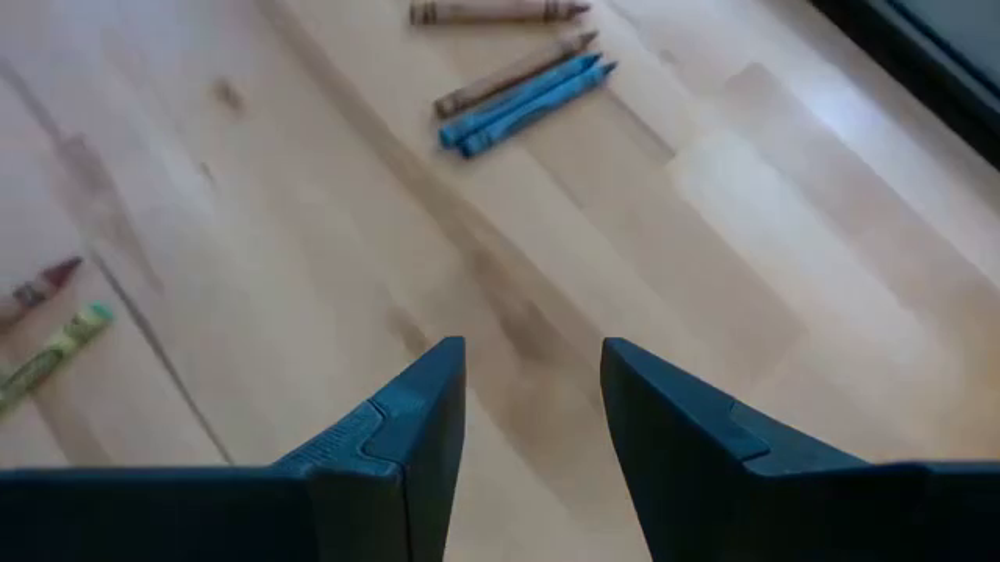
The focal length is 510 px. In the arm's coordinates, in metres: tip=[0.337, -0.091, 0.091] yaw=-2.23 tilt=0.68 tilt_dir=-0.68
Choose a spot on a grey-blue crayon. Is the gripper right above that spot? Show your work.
Grey-blue crayon: pixel (550, 78)
Spot straight below the gripper: (522, 404)
Error right in the image: about 0.014 m
Error up in the image: about 0.151 m
Image right, in the arm's axes = (cos(yaw), sin(yaw)) = (cos(-2.23), sin(-2.23)) = (-0.612, -0.790)
Image up, in the arm's axes = (-sin(yaw), cos(yaw)) = (0.790, -0.612)
Move = error right * image right + error up * image up = 0.014 * (-0.612, -0.790) + 0.151 * (0.790, -0.612) = (0.111, -0.103) m
Target = tip + move = (0.337, -0.091) + (0.111, -0.103) = (0.448, -0.194) m
Distance to move = sqrt(0.111^2 + (-0.103)^2) = 0.151 m
Lined up (within 0.02 m)? 0.151 >= 0.02, so no
